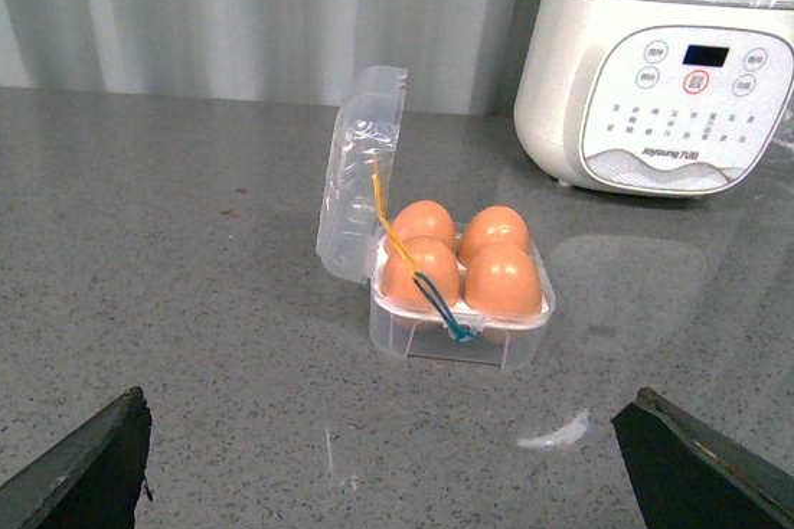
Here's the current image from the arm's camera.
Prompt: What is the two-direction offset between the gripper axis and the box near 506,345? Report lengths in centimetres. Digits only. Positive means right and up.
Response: +8.6, -11.3

